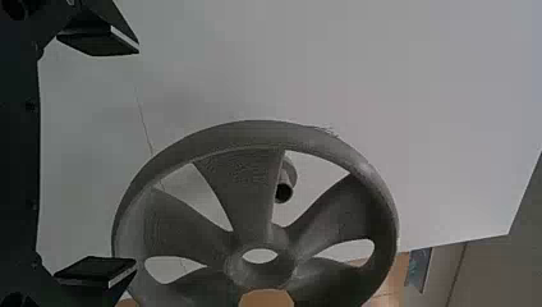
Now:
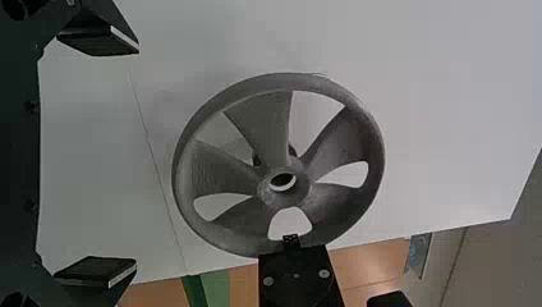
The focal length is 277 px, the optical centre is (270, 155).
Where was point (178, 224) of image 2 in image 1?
hidden
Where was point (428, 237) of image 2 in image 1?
[429, 251]
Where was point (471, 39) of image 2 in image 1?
[462, 61]
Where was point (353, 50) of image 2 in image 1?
[350, 72]
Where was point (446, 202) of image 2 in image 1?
[444, 218]
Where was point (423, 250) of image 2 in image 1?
[424, 263]
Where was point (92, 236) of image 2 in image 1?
[94, 251]
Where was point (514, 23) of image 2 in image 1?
[503, 47]
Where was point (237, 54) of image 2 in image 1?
[239, 76]
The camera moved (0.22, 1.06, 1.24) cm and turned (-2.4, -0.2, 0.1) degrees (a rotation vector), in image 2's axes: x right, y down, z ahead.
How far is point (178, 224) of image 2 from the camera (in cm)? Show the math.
In image 1: hidden, so can't triangulate
Depth by eye ≈ 52.7 cm
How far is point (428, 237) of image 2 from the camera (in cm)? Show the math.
In image 1: (429, 251)
Lens distortion: small
Without the rotation = (429, 251) rotated by (2.4, 0.2, -0.1) degrees = (428, 238)
Disparity in y = 238 - 237 = 1 px, too small to triangulate
Depth by eye ≈ 164.7 cm
